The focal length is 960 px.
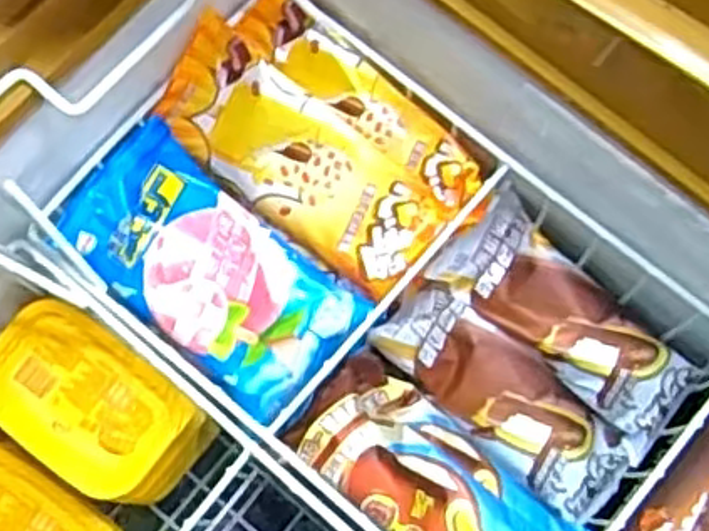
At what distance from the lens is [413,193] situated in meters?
0.56

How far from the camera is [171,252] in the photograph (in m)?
0.55

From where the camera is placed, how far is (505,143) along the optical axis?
0.56m

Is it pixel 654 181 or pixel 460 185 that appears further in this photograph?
pixel 460 185

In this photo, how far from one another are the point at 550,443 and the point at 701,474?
93mm

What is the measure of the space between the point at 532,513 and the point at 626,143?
0.757 feet

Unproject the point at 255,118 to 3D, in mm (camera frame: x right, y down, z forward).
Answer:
(-57, -85, 552)

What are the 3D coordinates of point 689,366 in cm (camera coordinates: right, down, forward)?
(20.5, 6.1, 58.3)

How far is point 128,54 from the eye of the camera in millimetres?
473

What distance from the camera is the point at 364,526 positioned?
511mm

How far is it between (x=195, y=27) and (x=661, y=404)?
355 mm

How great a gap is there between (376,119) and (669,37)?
20.1 cm

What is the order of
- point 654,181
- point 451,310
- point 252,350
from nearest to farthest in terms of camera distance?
1. point 654,181
2. point 252,350
3. point 451,310

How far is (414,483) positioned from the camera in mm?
536

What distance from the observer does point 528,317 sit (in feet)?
1.92

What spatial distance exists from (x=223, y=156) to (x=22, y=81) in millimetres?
131

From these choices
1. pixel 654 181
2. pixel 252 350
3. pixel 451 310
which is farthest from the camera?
pixel 451 310

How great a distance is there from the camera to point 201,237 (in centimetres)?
55.0

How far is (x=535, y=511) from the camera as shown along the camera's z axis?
0.57 metres

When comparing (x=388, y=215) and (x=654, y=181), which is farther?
(x=388, y=215)

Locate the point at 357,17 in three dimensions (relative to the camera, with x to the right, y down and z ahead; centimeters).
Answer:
(0.2, -14.4, 55.7)

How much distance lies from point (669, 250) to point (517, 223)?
0.382 feet

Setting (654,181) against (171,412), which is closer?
(654,181)
